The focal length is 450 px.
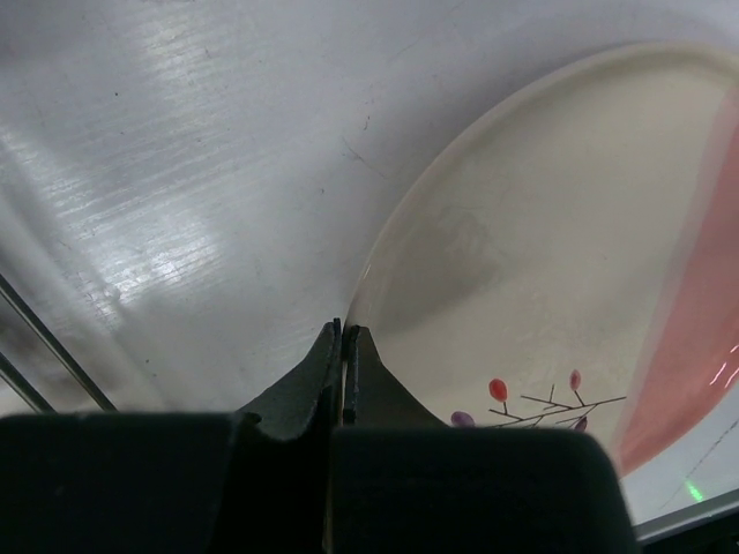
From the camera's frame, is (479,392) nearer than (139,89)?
No

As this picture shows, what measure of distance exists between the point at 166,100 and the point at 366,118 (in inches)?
2.55

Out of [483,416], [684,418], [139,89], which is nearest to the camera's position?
[139,89]

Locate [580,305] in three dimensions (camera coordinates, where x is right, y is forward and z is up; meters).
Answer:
(0.093, 0.196, -0.011)

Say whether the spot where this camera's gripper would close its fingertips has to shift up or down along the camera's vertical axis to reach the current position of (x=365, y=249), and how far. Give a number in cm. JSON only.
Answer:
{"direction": "up", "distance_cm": 2.9}

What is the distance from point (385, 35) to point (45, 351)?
0.172 meters

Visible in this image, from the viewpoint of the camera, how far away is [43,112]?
13.9 cm

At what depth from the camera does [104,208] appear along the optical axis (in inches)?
6.08

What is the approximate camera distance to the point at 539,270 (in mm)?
185

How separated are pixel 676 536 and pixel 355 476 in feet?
1.249

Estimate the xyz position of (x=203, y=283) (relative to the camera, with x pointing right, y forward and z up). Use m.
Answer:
(-0.063, 0.172, -0.001)

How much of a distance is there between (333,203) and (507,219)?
0.220 feet

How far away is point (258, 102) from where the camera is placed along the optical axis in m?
0.147

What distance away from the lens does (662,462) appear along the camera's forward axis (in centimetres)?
26.7

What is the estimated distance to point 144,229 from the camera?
0.160 meters

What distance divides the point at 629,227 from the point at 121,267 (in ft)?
0.653

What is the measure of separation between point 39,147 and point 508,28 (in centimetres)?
15.7

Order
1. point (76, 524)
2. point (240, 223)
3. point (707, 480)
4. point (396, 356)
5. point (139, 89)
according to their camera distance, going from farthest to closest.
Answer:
point (707, 480)
point (396, 356)
point (240, 223)
point (139, 89)
point (76, 524)

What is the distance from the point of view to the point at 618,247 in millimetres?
187

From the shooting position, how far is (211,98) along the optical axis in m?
0.144

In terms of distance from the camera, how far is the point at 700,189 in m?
0.181

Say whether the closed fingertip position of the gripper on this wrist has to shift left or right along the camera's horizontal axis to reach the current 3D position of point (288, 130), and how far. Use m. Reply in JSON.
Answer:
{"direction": "left", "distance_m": 0.021}

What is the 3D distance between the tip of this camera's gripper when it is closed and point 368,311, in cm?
3.0

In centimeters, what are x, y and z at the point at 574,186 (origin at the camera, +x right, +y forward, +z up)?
(7.9, 17.2, 3.6)

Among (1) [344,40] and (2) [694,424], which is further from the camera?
(2) [694,424]

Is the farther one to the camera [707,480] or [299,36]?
[707,480]

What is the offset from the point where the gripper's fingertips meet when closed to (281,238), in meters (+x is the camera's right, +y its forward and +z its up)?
(-0.026, 0.020, 0.033)
